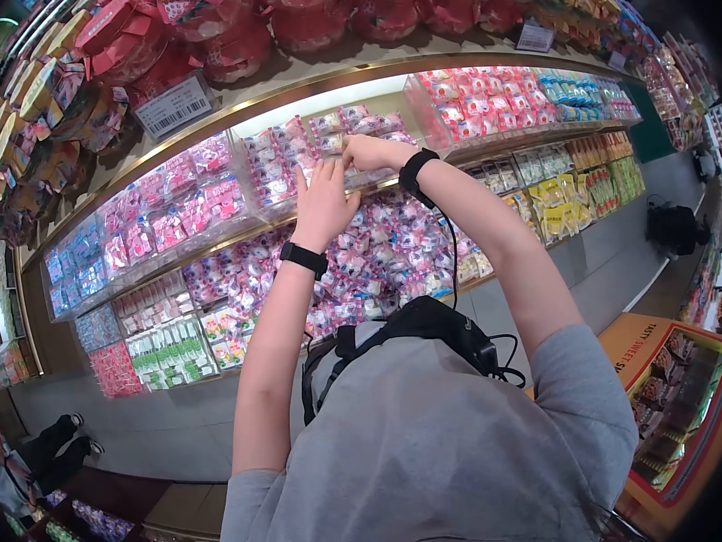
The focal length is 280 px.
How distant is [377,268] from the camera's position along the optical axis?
586mm

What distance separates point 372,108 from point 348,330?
1.424 ft

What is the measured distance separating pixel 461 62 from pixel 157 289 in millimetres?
854

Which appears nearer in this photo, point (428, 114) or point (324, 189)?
point (324, 189)

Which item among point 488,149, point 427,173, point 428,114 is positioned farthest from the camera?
point 488,149

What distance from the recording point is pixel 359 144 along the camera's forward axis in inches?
15.18

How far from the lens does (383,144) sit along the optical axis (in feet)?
1.190

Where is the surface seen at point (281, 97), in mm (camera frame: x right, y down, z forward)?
(-93, -207, 275)

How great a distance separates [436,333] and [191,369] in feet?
2.038

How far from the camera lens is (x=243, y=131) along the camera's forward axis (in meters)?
0.439

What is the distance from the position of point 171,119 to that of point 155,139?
0.040 meters

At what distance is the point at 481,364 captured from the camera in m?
0.395

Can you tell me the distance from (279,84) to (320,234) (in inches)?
7.72

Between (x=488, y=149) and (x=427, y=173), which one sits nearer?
(x=427, y=173)

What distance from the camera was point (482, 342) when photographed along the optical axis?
42.9 cm

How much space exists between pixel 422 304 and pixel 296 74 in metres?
0.403

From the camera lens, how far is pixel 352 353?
1.296ft

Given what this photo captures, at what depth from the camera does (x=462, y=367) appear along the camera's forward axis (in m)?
0.329

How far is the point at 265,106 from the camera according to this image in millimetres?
278

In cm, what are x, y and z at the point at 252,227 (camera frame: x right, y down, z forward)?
(-20.3, -8.2, 48.8)

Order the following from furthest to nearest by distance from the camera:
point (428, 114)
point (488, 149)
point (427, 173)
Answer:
point (488, 149) > point (428, 114) > point (427, 173)

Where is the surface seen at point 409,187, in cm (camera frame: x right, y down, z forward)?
(6.6, -11.2, 36.0)
